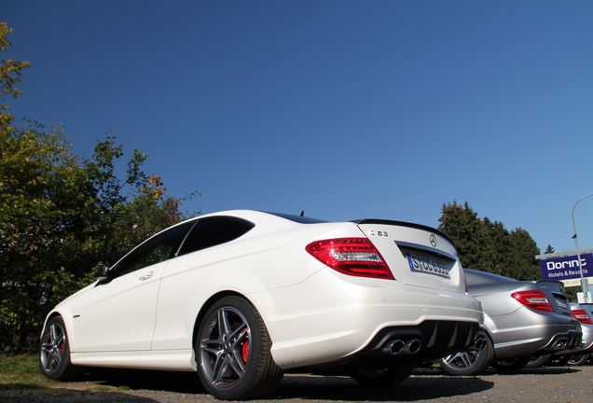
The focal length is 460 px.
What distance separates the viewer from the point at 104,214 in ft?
36.8

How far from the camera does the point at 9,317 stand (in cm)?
849

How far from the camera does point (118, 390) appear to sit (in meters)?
4.14

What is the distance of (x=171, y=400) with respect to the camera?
11.0 feet

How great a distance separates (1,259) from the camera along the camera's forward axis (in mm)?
8781

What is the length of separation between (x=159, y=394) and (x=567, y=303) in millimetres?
5675

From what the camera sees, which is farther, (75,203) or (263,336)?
(75,203)

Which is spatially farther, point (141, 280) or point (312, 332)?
point (141, 280)

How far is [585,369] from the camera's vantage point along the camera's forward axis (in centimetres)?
722

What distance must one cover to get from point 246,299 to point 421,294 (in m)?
1.22

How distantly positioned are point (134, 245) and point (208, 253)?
7877 millimetres

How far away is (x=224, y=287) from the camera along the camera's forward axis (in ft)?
11.3

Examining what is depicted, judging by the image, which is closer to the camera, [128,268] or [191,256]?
[191,256]

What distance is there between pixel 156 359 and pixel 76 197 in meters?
7.66

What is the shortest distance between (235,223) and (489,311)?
4044 mm

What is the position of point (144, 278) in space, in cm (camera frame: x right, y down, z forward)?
(-142, 72, 430)

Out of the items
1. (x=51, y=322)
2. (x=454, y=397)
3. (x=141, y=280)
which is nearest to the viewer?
(x=454, y=397)

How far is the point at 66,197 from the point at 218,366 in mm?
8434

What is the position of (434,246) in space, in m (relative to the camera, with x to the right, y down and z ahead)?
(1.09, 0.36, 3.62)

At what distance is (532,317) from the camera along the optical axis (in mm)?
5848

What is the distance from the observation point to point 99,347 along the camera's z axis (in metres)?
4.59

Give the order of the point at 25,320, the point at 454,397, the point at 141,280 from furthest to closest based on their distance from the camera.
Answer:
the point at 25,320
the point at 141,280
the point at 454,397

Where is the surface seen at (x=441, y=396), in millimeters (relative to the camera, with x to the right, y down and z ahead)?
(1119, 1507, 3543)
